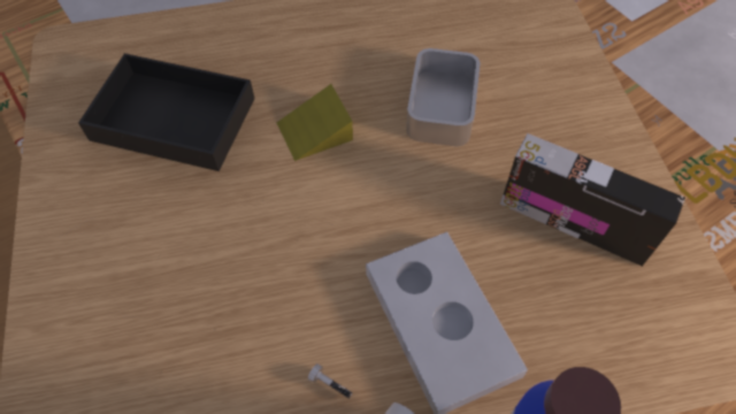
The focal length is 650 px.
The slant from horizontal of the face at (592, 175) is 0 degrees.
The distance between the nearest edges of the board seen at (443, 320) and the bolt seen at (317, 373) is 42 millimeters.
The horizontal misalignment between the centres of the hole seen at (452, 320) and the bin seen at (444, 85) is 198 millimeters.
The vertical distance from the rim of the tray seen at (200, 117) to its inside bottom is 21 millimeters.
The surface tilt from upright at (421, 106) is 89 degrees.
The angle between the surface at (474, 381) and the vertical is 90 degrees.
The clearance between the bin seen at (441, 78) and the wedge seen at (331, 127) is 44 millimeters.
